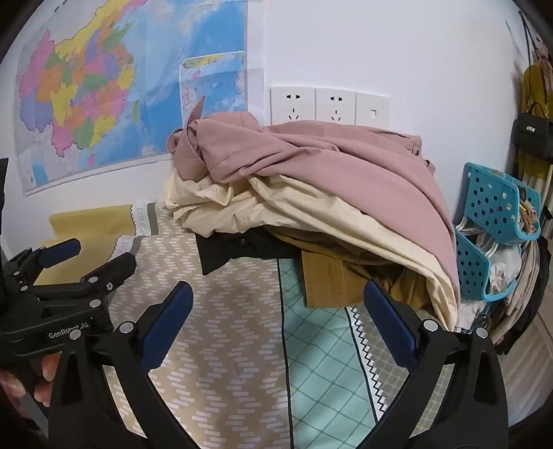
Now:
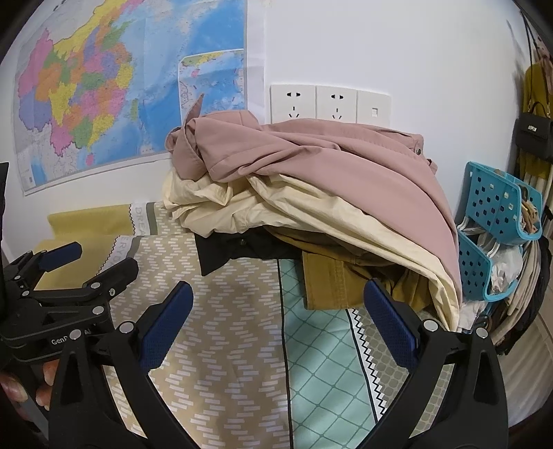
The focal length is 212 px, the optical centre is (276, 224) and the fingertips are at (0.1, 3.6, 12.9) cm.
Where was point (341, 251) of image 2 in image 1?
[340, 251]
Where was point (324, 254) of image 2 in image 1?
[323, 253]
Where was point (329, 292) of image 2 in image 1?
[328, 290]
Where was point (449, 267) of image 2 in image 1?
[447, 266]
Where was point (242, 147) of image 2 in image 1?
[243, 148]
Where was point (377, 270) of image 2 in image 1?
[376, 269]
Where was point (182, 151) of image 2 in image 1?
[184, 152]
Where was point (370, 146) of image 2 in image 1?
[368, 148]
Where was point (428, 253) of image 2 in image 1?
[425, 252]
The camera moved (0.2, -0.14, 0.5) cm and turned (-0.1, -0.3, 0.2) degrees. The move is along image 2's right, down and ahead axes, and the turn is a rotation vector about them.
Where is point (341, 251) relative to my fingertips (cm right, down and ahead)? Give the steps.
Match in image 1: (340, 251)
Lens distortion: small
Corrected for the turn = (340, 251) rotated by (0.1, 0.3, -0.2) degrees = (341, 250)
Shift in y = 250 − 251 = -1 px, too small to triangulate
Estimated depth ≈ 25.2 cm
Right of the camera ≈ 8.1 cm
Down from the camera ≈ 3.4 cm
Offset = (right, down, depth) − fingertips = (8.1, 3.4, 25.2) − (0.1, 3.6, 12.9) = (8.0, -0.2, 12.3) cm
Would closing now pinch that exact spot? no
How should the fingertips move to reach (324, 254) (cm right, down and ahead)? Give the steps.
Match in image 1: (323, 253)
Lens distortion: small
Corrected for the turn = (323, 253) rotated by (0.1, 0.3, -0.2) degrees = (324, 252)
Shift in y = 252 − 254 = -2 px, too small to triangulate
Estimated depth ≈ 26.0 cm
Right of the camera = (x − centre x) × depth / focal length = (324 − 276) × 26.0 / 212 = 5.9 cm
Down from the camera = (y − centre y) × depth / focal length = (254 − 224) × 26.0 / 212 = 3.7 cm
Offset = (right, down, depth) − fingertips = (5.9, 3.7, 26.0) − (0.1, 3.6, 12.9) = (5.8, 0.1, 13.1) cm
Would closing now pinch that exact spot? no
